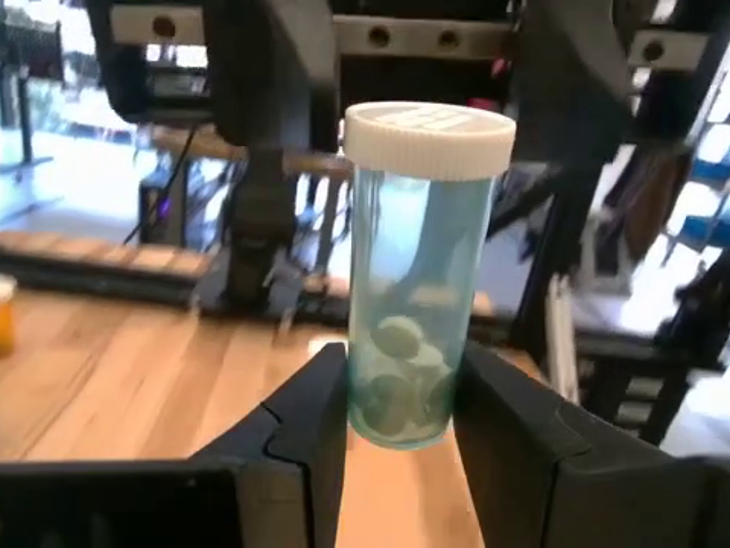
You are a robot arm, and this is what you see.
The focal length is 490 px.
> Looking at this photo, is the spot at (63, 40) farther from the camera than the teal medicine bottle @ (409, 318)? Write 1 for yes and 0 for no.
1
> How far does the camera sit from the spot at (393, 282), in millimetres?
83 mm or so.
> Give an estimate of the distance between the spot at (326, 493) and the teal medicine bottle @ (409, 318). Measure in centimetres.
I'd say 3.1 cm.
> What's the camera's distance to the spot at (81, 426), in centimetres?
It's roughly 37.9 cm from the lens.
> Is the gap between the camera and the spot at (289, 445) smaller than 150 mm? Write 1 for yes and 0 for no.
1
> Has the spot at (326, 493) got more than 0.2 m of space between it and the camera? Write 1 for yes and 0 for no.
0
